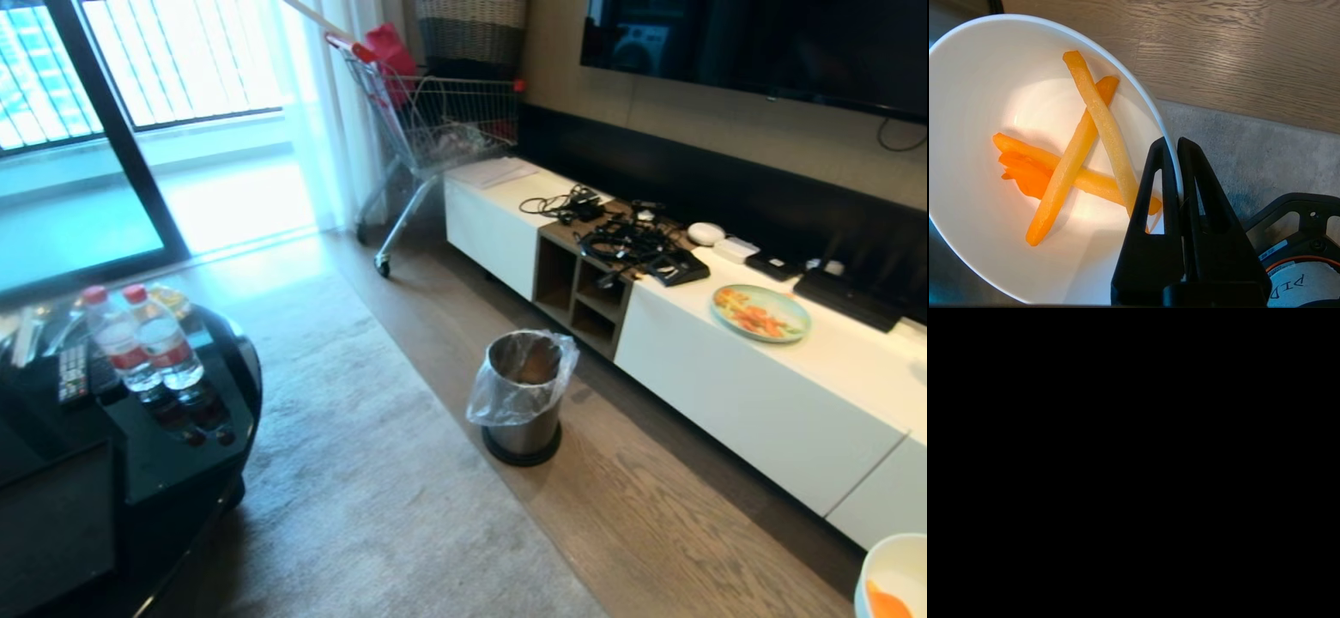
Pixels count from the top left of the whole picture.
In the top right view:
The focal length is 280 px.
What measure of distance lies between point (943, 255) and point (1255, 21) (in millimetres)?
1219

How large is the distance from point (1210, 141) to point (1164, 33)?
0.296 meters

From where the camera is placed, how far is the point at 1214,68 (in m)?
0.693

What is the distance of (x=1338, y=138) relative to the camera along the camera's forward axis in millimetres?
648

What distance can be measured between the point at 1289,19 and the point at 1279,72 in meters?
0.119

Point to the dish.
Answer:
(979, 106)

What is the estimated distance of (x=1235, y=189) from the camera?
0.729 m

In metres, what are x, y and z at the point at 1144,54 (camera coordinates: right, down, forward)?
(0.027, -0.256, 0.728)

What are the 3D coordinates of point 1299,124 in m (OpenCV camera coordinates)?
(0.403, -0.073, 0.665)

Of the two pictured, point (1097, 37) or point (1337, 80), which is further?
point (1097, 37)

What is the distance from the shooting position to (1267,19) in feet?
2.115

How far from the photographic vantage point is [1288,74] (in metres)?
0.652

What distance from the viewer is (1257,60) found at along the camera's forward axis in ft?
2.183

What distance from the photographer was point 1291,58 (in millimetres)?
645

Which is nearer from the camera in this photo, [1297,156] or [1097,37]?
[1297,156]

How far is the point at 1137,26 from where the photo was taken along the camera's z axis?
0.721m

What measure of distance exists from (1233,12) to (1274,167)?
39.1 cm

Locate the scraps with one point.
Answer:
[1076,159]
